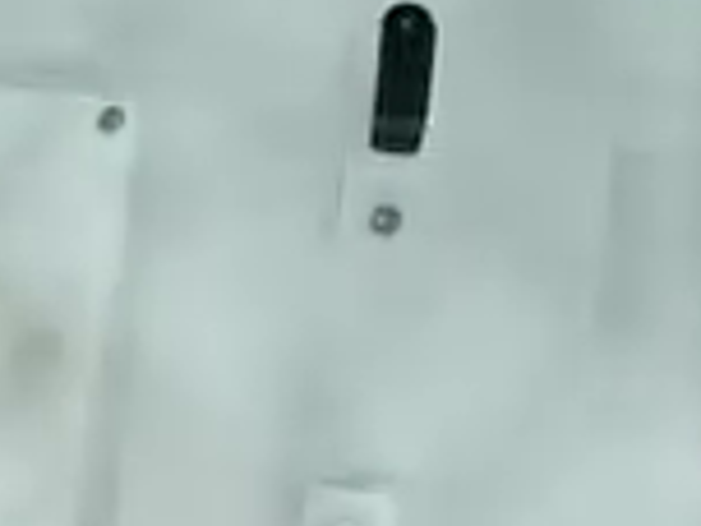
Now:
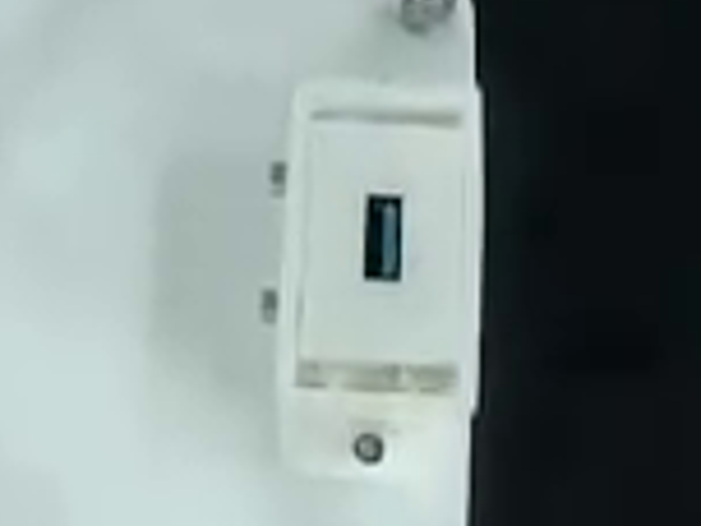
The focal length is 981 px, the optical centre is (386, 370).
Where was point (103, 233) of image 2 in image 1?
[561, 214]
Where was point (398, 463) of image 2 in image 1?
out of view
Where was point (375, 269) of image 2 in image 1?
out of view
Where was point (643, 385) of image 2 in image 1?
out of view
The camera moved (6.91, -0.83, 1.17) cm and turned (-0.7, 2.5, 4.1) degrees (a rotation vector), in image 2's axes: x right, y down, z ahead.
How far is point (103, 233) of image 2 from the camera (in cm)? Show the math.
In image 1: (561, 214)
Lens distortion: too large to triangulate
Estimated depth ≈ 15.9 cm
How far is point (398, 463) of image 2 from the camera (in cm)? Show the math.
In image 1: out of view, so can't triangulate
Estimated depth ≈ 15.7 cm
